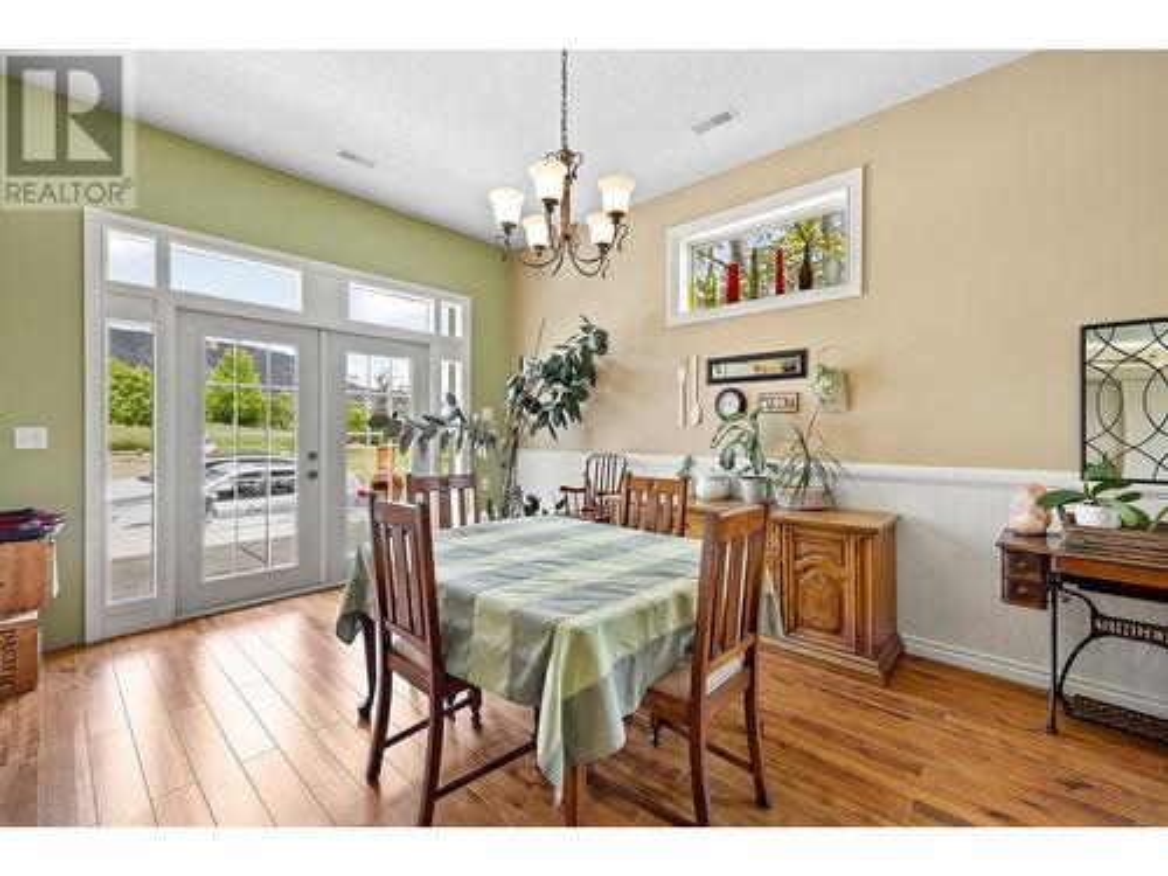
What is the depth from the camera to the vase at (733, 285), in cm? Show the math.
Edge pixels: (732, 261), (732, 303)
True size parallel to the image plane ≈ 29.6 cm
Apparent size = 303 - 261 = 42 px
Focal length ≈ 530 px
Depth = focal length · true size / apparent size = 530 · 29.6 / 42 = 373.5 cm
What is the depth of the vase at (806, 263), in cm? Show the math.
Edge pixels: (805, 242), (805, 290)
True size parallel to the image plane ≈ 31.0 cm
Apparent size = 290 - 242 = 48 px
Depth = focal length · true size / apparent size = 530 · 31.0 / 48 = 342.3 cm
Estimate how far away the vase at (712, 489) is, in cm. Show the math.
Edge pixels: (694, 487), (730, 487)
True size parallel to the image plane ≈ 23.3 cm
Apparent size = 730 - 694 = 36 px
Depth = focal length · true size / apparent size = 530 · 23.3 / 36 = 343.0 cm
